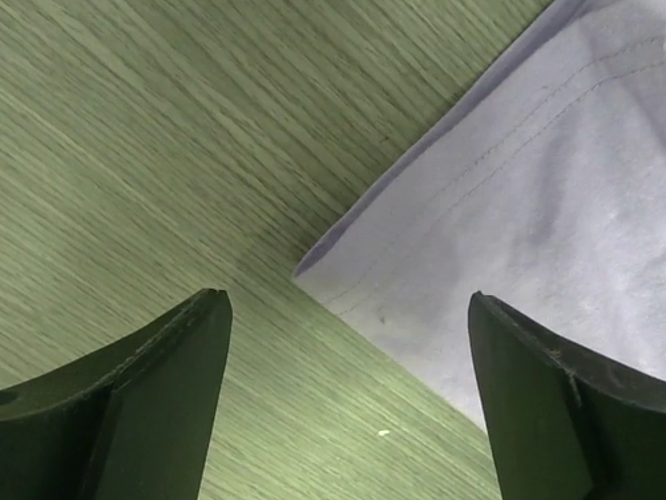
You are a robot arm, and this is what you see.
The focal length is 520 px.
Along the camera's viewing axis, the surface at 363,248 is 164 millimeters out.
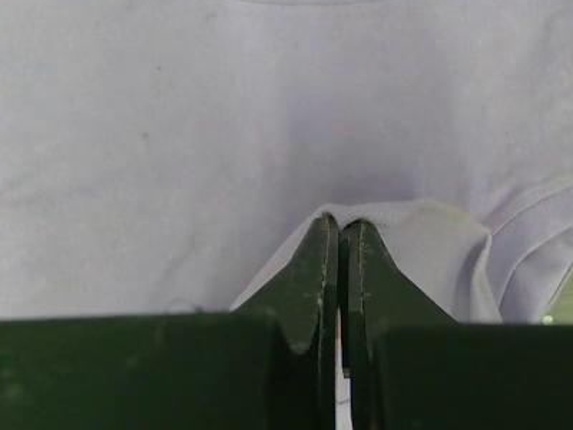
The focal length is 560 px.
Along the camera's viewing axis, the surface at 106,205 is 308 millimeters out.
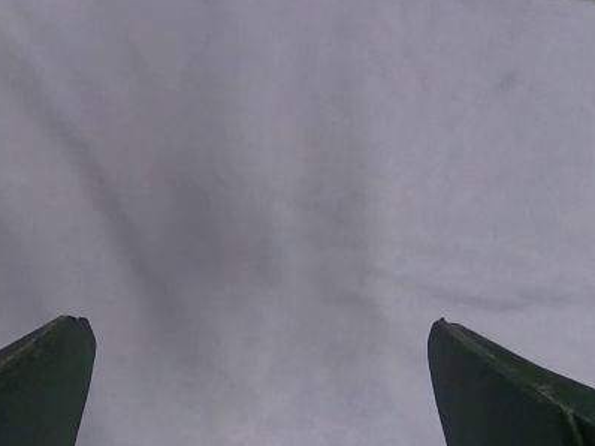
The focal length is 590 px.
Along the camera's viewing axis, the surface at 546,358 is 240 millimeters out.
